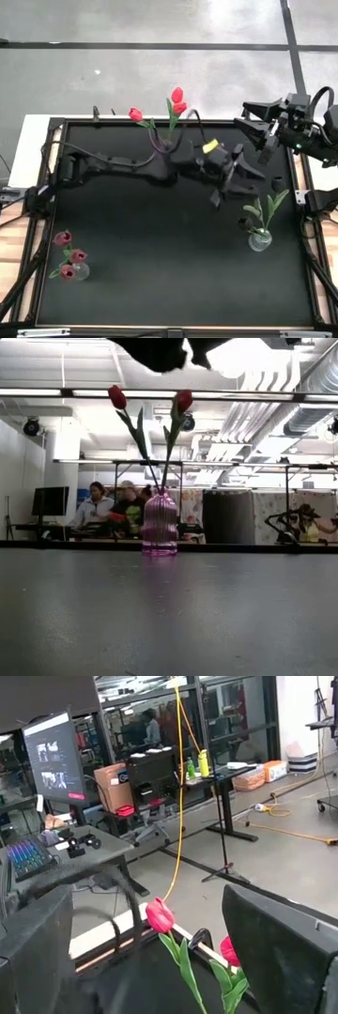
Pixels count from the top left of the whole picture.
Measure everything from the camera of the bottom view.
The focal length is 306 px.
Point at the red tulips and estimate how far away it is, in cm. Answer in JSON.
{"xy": [159, 916], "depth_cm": 43.3}
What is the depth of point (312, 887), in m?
2.32
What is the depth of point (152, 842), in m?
3.84
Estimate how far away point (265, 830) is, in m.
3.47
